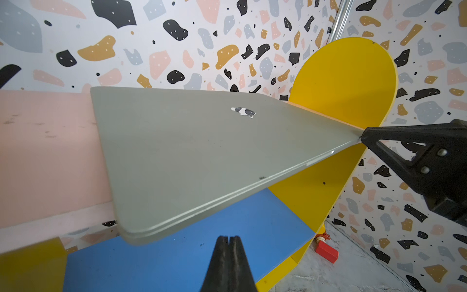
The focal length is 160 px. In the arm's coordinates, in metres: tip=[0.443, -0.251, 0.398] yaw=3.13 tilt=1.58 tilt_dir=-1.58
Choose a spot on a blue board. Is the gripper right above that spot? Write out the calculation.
Blue board: at (167, 265)
Where the gripper would land: (230, 244)
Error right in the image ≈ -0.081 m
Error up in the image ≈ 0.120 m (as if seen from straight overhead; perspective puts the point's pixel below the landing spot)
Image right, in the arm's axes = (cos(yaw), sin(yaw)) = (cos(3.13), sin(3.13)) = (-1.000, 0.012)
Image up, in the arm's axes = (-sin(yaw), cos(yaw)) = (-0.012, -1.000)
Move = error right × image right + error up × image up = -0.081 × (-1.000, 0.012) + 0.120 × (-0.012, -1.000) = (0.080, -0.121) m
New position = tip + move = (0.443, -0.251) + (0.080, -0.121) = (0.523, -0.372) m
Length of the move = √(0.080² + (-0.121)²) = 0.145 m
Lined up (within 0.02 m)? 0.145 ≥ 0.02, so no
